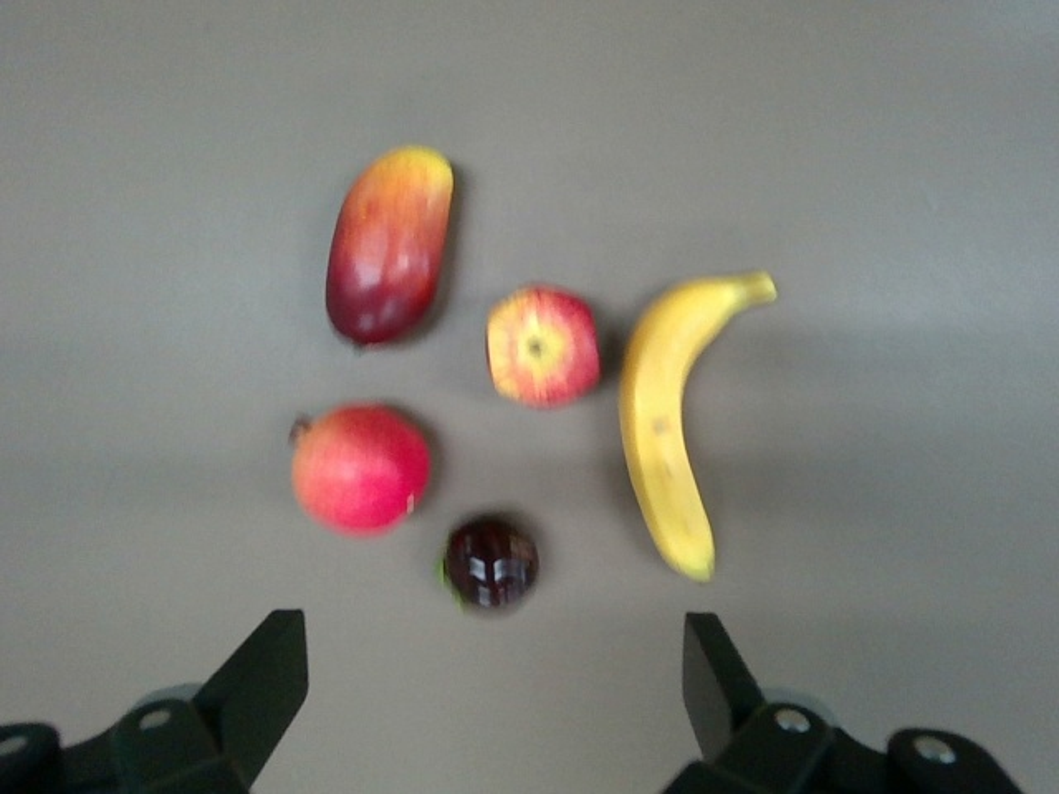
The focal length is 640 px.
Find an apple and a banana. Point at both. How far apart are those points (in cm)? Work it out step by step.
Apple: pixel (541, 346), depth: about 35.4 cm
Banana: pixel (689, 315), depth: about 37.7 cm
Difference in the image plane: about 8.9 cm
Depth difference = 37.7 - 35.4 = 2.3 cm
Straight-line distance = sqrt(difference in the image plane^2 + depth difference^2) = sqrt(8.9^2 + 2.3^2) = 9.2 cm
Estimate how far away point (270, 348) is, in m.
0.42
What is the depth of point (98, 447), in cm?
43.8
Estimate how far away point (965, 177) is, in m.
0.39
